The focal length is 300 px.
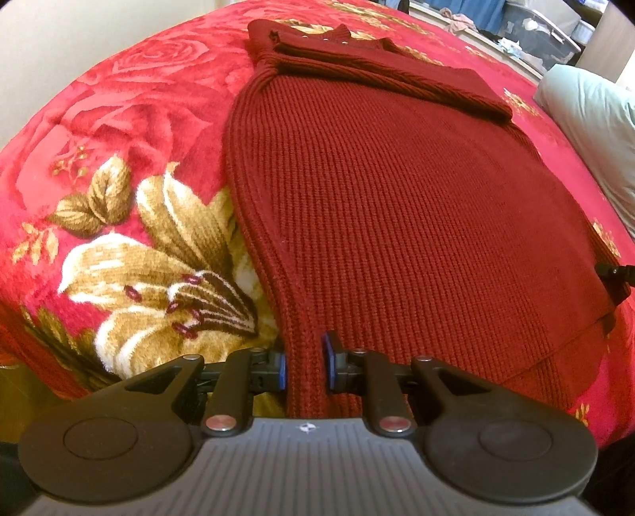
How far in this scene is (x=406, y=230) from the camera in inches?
8.17

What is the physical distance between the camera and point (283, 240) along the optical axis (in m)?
0.182

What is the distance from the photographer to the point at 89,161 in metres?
0.190

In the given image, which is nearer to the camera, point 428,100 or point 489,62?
point 428,100

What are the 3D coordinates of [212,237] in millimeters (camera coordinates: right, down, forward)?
(-63, -19, 185)

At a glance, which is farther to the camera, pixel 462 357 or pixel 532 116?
pixel 532 116

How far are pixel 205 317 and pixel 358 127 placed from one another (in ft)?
0.716

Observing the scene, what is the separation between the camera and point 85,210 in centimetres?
17.0

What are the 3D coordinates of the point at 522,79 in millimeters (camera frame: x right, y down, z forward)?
(1055, -927, 957)

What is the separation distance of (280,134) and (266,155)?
0.031 m

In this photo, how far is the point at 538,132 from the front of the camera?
520 millimetres

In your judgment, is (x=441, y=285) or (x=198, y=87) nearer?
(x=441, y=285)

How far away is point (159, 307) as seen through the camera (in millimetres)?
156

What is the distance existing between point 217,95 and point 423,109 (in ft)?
0.819

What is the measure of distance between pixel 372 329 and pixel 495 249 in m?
0.146

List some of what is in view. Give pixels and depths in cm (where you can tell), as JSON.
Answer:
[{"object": "sweater", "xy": [397, 206], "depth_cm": 21.7}, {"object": "collar", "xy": [317, 37]}]

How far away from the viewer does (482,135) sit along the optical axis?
33.1cm

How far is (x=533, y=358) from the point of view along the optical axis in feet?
0.567
